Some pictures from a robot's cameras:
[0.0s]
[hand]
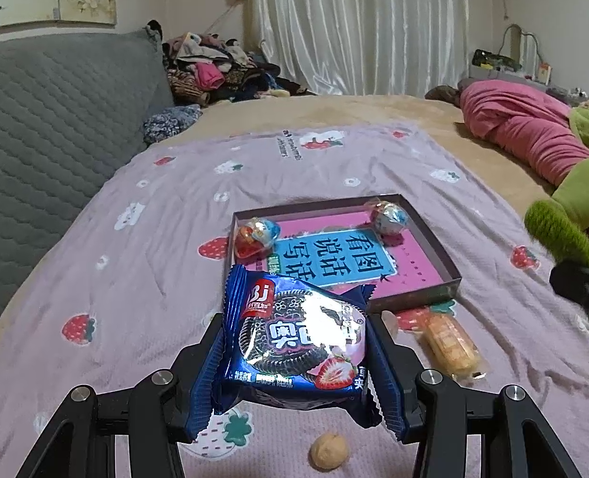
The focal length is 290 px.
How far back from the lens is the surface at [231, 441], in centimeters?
Depth: 22.3 cm.
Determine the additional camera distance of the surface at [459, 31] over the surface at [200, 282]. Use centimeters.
169.8 cm farther.
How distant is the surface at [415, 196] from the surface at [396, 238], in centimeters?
Approximately 14.5 cm.
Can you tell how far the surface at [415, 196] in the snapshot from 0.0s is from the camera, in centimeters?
Its depth is about 54.7 cm.
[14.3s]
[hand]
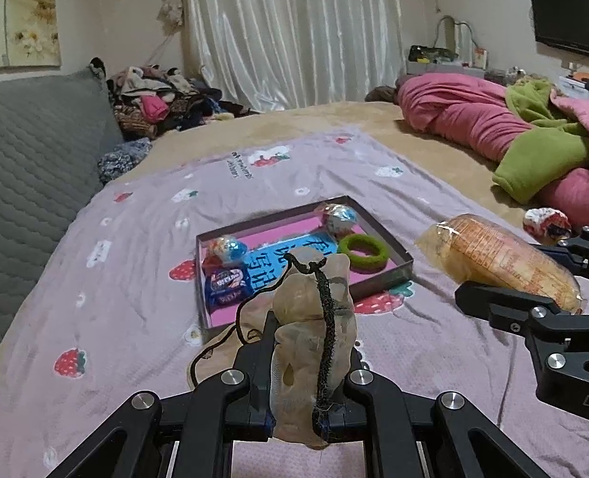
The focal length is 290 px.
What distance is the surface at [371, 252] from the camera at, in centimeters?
45.9 cm from the camera.
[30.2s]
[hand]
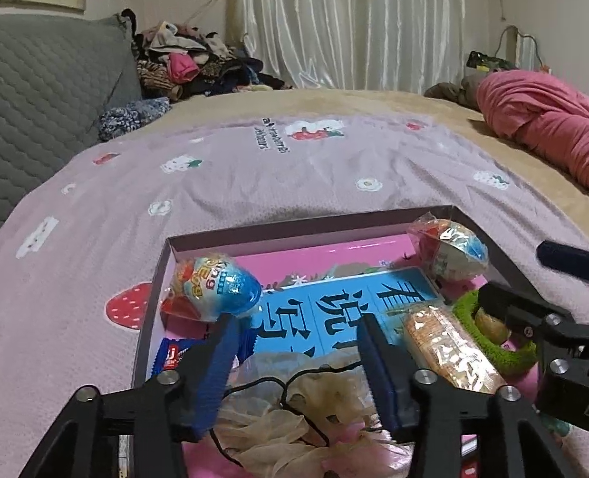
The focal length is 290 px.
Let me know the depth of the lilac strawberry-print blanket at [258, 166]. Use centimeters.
Roughly 43.3 cm from the viewpoint.
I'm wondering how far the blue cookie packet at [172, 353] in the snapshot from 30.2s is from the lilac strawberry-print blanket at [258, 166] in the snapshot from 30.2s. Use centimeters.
Best guess: 32.6 cm.
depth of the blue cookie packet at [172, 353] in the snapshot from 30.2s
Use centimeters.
It's about 16.4 cm away.
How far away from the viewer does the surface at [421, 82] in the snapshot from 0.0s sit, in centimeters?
I'd say 243.1 cm.
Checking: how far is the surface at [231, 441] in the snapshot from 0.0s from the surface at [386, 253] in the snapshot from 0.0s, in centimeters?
My estimate is 33.2 cm.
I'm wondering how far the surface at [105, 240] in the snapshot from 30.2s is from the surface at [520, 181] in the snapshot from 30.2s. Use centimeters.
Roughly 64.1 cm.
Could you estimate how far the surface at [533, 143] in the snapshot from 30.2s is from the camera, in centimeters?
57.8 cm or so.
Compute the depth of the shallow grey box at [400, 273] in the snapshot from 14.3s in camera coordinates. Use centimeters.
40.0 cm from the camera.
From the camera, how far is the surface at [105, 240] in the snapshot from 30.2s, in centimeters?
Around 29.4 cm.
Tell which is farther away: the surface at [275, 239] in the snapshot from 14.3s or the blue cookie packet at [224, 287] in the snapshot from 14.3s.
My answer is the surface at [275, 239] in the snapshot from 14.3s.
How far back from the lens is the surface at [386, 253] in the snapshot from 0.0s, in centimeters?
Somewhere near 43.0 cm.
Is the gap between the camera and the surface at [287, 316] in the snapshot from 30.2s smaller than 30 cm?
Yes.
